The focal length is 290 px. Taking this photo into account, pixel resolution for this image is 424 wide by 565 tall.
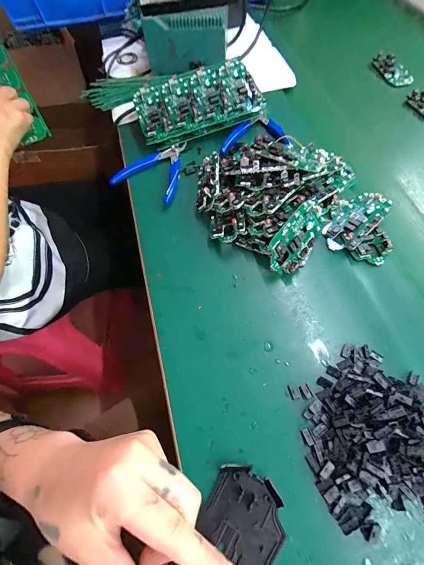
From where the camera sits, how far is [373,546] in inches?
9.11

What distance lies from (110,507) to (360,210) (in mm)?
389

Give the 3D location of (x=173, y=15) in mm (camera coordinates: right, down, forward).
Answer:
(-62, -435, 475)

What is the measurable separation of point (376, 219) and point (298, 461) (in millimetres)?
285

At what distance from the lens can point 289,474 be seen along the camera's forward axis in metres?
0.258

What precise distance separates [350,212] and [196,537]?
36.6 centimetres

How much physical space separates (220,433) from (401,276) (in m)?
0.272

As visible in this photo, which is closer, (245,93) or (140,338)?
(245,93)

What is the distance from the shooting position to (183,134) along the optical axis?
45.9 centimetres

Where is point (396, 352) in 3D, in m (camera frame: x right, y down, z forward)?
(0.189, 0.072, 0.298)

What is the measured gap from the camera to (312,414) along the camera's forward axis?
275 millimetres

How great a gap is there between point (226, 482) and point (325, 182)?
358 mm

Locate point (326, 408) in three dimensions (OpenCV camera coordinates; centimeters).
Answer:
(10.8, 11.9, 27.4)

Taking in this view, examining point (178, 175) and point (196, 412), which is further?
point (178, 175)

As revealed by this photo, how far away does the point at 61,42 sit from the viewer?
1.040 m

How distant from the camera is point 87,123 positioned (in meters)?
1.092

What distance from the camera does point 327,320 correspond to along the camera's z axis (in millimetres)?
321

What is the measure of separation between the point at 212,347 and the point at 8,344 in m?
0.601

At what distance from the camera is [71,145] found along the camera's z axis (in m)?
0.791

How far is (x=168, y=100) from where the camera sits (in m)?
0.468

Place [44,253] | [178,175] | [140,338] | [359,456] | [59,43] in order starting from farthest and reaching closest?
[59,43], [140,338], [44,253], [178,175], [359,456]

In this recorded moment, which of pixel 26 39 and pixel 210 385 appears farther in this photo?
pixel 26 39

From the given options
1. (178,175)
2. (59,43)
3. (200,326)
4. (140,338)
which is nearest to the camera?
(200,326)
